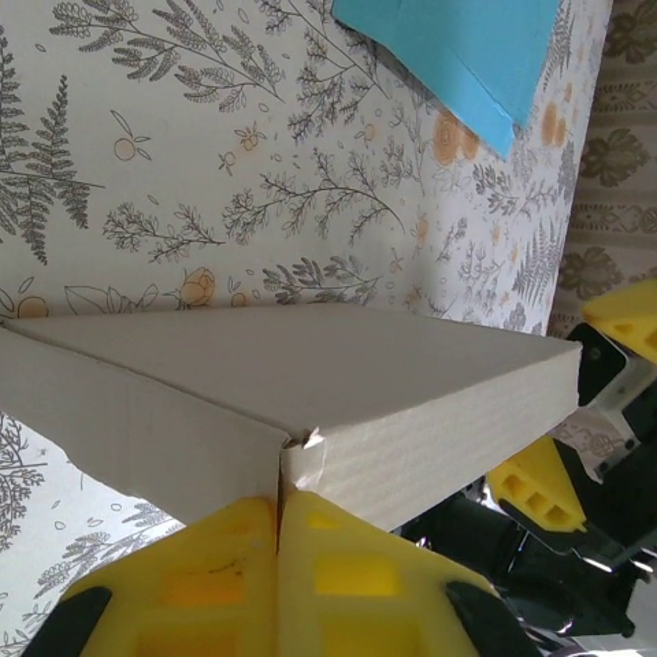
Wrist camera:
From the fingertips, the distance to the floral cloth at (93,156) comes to 6 in.
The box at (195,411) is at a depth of 4 in.
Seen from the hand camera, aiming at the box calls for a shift up.
